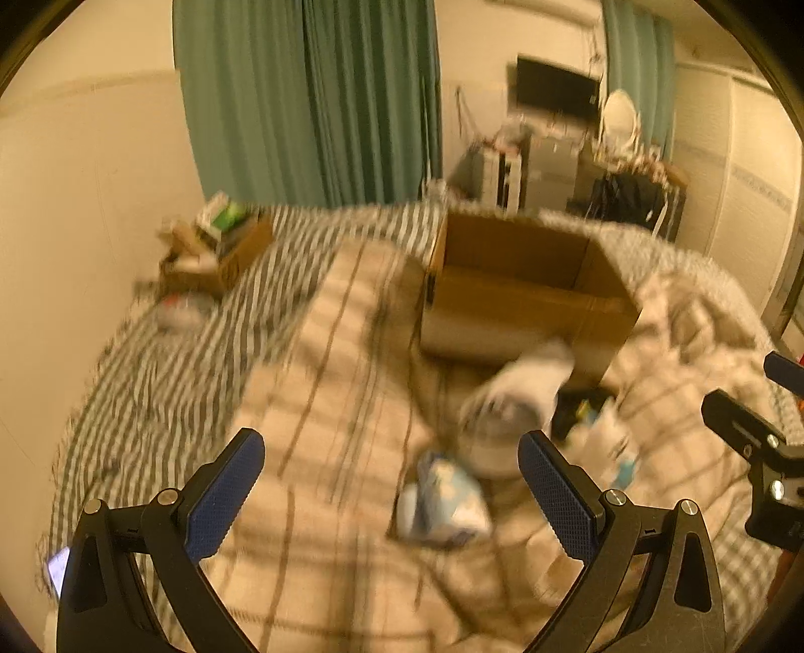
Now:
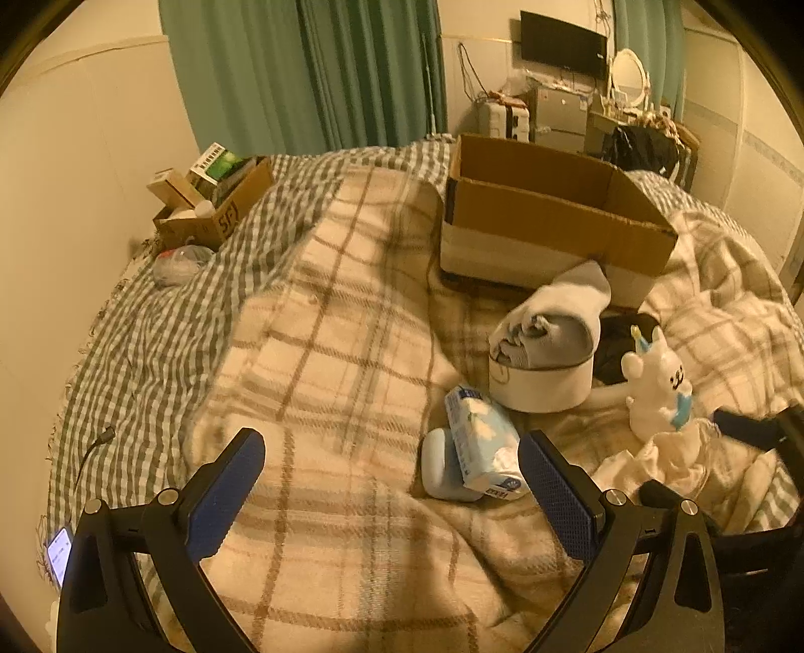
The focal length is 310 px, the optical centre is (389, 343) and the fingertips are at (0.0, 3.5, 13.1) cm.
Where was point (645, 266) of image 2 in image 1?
[609, 337]
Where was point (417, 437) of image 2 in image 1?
[394, 492]
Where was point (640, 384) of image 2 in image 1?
[583, 455]
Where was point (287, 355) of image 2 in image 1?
[286, 420]
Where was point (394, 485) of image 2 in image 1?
[373, 530]
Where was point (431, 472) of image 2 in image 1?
[404, 522]
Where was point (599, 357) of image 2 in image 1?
[558, 424]
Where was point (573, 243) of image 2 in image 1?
[540, 322]
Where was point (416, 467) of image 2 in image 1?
[392, 517]
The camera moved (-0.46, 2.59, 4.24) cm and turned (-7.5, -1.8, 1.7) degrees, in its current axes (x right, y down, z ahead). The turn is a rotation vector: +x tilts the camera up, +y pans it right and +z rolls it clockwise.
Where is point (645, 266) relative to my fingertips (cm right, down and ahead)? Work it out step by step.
In image 1: (609, 337)
Lens distortion: too large to triangulate
Depth by eye ≈ 19.6 cm
Right of the camera ≈ 22.5 cm
Down from the camera ≈ -6.8 cm
Offset = (right, down, depth) − fingertips = (22.5, -6.8, 19.6) − (0.0, 3.5, 13.1) = (22.5, -10.3, 6.5) cm
Is that point where the fingertips would close? no
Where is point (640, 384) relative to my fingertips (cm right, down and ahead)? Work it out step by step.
In image 1: (583, 455)
Lens distortion: too large to triangulate
Depth by eye ≈ 13.9 cm
Right of the camera ≈ 15.0 cm
Down from the camera ≈ 2.4 cm
Offset = (right, down, depth) − fingertips = (15.0, 2.4, 13.9) − (0.0, 3.5, 13.1) = (15.0, -1.1, 0.8) cm
Is that point where the fingertips would close? no
